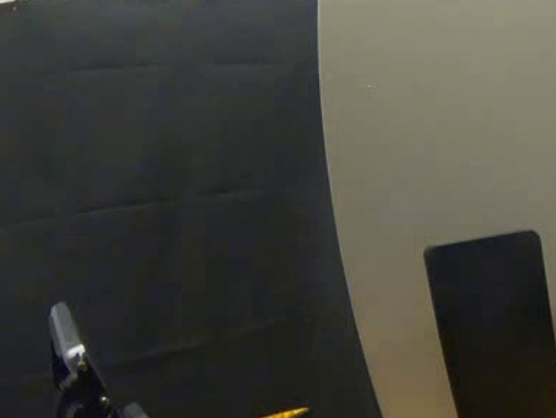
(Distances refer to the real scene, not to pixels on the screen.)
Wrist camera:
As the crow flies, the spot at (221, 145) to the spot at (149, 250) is 34 centimetres.
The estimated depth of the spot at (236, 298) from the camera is 116 centimetres.
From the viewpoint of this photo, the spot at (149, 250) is 110 centimetres away.
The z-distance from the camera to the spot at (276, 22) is 123 centimetres.
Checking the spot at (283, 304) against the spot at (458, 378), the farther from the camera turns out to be the spot at (283, 304).
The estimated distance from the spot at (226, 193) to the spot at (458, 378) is 108 centimetres.
